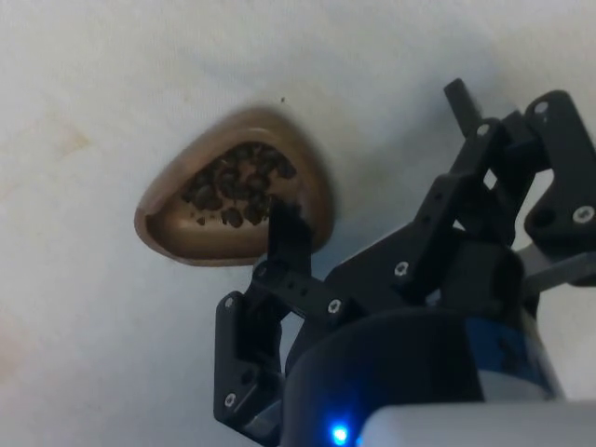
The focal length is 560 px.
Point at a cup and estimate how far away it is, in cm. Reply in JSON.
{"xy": [177, 228], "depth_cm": 28.6}
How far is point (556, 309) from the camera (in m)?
0.317
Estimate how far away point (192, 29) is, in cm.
23.3
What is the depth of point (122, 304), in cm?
32.1
